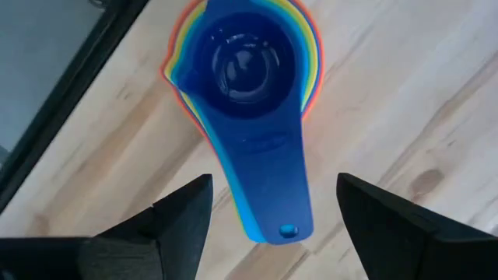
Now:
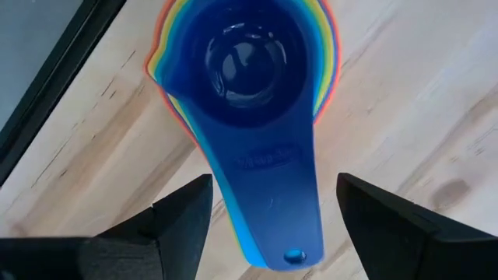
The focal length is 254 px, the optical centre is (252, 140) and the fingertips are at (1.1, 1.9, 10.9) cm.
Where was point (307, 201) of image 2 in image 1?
[297, 181]
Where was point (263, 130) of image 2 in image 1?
[259, 121]
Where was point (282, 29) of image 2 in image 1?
[275, 39]
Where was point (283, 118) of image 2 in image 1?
[275, 112]
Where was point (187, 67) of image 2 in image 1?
[198, 69]
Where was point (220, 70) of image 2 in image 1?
[224, 73]
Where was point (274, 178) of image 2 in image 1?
[269, 161]
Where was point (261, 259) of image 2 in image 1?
[260, 233]
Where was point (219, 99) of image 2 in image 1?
[223, 96]
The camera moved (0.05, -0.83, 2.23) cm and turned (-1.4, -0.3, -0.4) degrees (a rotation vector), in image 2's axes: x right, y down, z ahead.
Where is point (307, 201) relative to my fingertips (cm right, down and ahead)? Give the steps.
Match in image 1: (297, 181)
Lens distortion: small
Without the rotation = (297, 181) rotated by (1.4, 0.3, 0.4) degrees = (298, 175)
Shift in y = 175 - 201 = -26 px
Pixels from centre = 175 - 140 = 35 px
Depth = (focal length × move down - pixels from centre × move ahead) / shift = (254 × (-0.83) - 35 × 2.23) / (-26) = (-210.82 - 78.05) / (-26) = -288.87 / (-26) = 11.1 cm
Right of the camera = (x - centre x) × depth / focal length = (307 - 252) × 11.1 / 254 = 2.4 cm
Down from the camera = (y - centre y) × depth / focal length = (201 - 140) × 11.1 / 254 = 2.7 cm
From the fingertips = (right, down, depth) - fingertips = (2.4, 2.7, 11.1) - (1.1, 1.9, 10.9) = (1.3, 0.8, 0.2) cm
Would closing now pinch that exact spot? yes
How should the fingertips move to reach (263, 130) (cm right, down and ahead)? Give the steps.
Match in image 1: (259, 121)
Lens distortion: small
Without the rotation = (259, 121) rotated by (1.4, 0.3, 0.4) degrees = (261, 115)
Shift in y = 115 - 130 = -15 px
Pixels from centre = 115 - 140 = -25 px
Depth = (focal length × move down - pixels from centre × move ahead) / shift = (254 × (-0.83) - (-25) × 2.23) / (-15) = (-210.82 - (-55.75)) / (-15) = -155.07 / (-15) = 10.3 cm
Right of the camera = (x - centre x) × depth / focal length = (263 - 252) × 10.3 / 254 = 0.4 cm
Down from the camera = (y - centre y) × depth / focal length = (130 - 140) × 10.3 / 254 = -0.4 cm
From the fingertips = (right, down, depth) - fingertips = (0.4, -0.4, 10.3) - (1.1, 1.9, 10.9) = (-0.7, -2.3, -0.6) cm
Would closing now pinch that exact spot? no
